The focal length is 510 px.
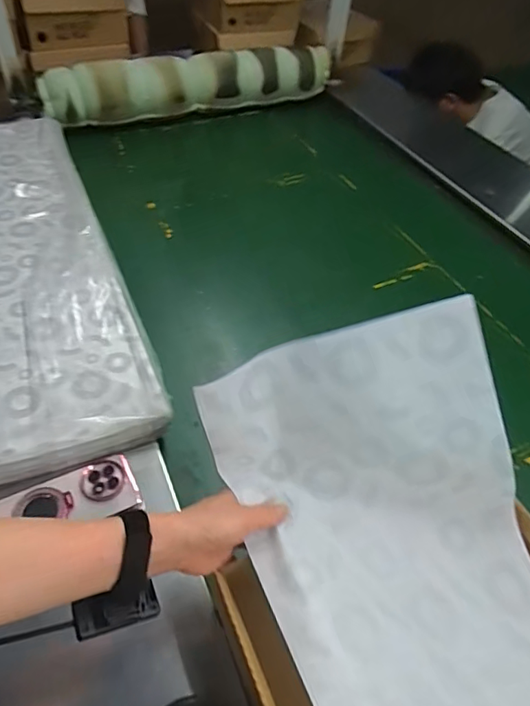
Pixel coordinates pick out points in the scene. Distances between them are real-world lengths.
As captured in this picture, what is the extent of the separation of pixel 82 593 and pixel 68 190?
0.776m

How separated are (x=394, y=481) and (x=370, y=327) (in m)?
0.178

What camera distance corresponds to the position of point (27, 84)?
1.202 m

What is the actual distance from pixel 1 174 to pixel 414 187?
0.874m

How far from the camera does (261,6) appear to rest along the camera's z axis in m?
1.378

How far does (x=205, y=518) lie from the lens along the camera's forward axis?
443 mm

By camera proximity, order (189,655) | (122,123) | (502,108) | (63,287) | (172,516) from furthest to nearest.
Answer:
(502,108) → (122,123) → (63,287) → (189,655) → (172,516)

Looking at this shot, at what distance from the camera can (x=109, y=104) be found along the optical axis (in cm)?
121.2

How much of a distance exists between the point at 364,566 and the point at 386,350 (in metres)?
0.203

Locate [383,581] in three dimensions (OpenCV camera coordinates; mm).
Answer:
(107, 209, 487)

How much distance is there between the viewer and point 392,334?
18.34 inches

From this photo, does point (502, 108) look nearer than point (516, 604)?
No

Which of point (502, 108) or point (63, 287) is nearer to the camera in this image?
point (63, 287)

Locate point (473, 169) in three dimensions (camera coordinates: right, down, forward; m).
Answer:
(0.688, -0.614, 1.720)

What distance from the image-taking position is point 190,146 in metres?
1.215

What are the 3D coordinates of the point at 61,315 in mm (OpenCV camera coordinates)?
(-295, -55, 715)

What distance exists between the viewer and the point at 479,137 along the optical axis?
160.8 cm

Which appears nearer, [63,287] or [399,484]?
[399,484]

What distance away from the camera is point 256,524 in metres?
0.462

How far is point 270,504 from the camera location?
49.5 centimetres

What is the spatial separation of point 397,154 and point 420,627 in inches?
38.75

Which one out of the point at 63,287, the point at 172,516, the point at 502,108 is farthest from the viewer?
the point at 502,108

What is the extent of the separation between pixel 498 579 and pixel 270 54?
1366 mm
